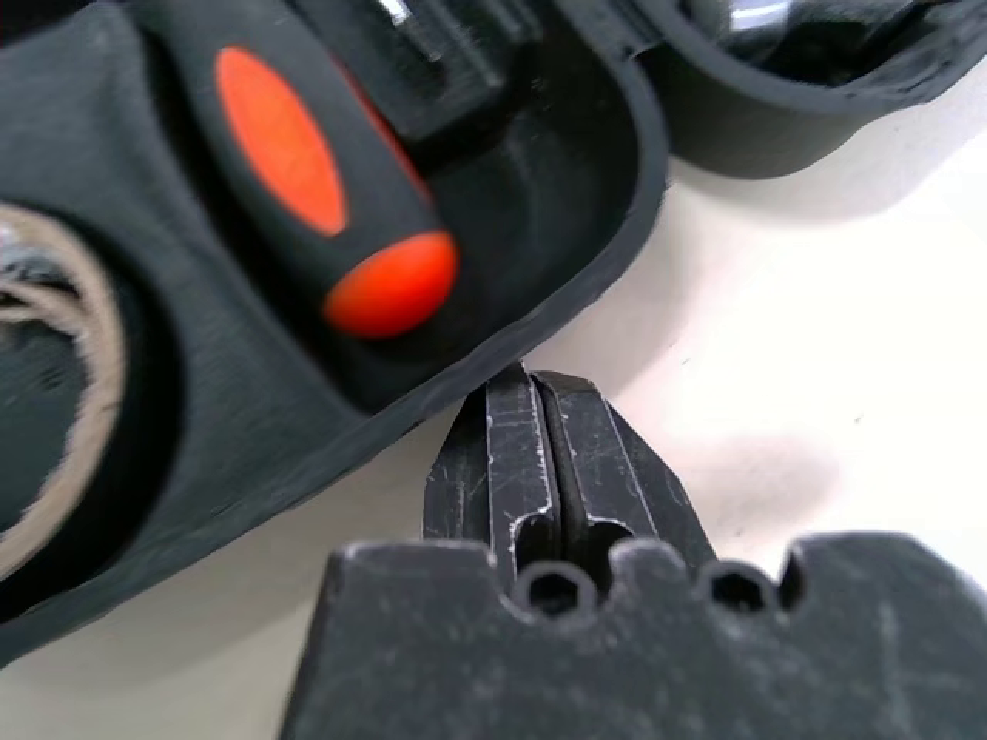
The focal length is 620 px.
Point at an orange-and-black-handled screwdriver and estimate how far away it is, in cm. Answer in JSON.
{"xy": [333, 196], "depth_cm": 9.1}
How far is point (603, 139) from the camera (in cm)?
10.0
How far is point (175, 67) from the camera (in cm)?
10.1
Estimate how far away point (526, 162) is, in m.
0.114
